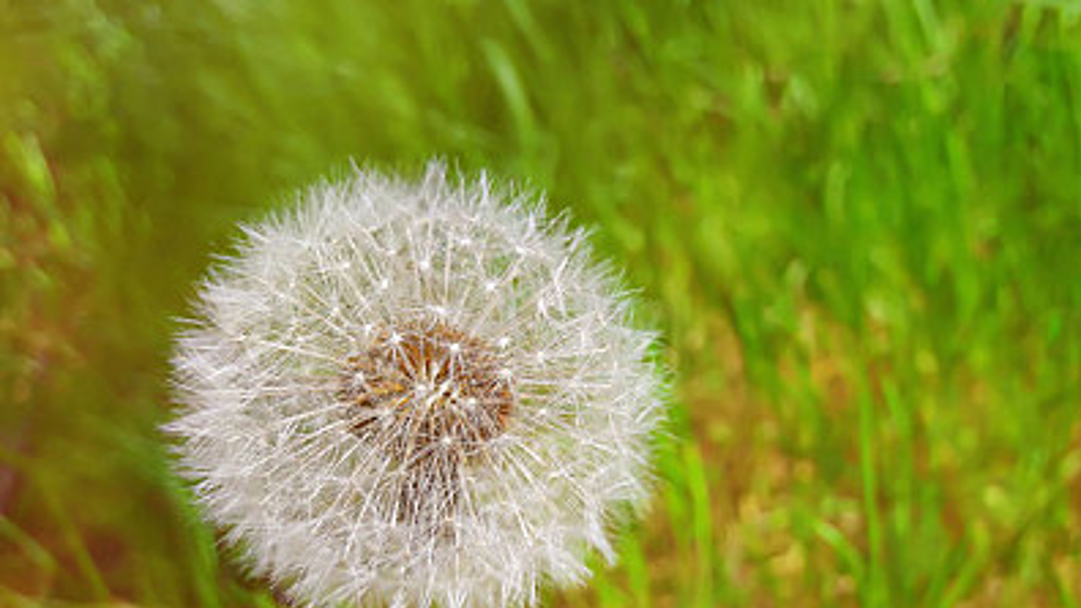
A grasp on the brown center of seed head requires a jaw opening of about 0.016 m.
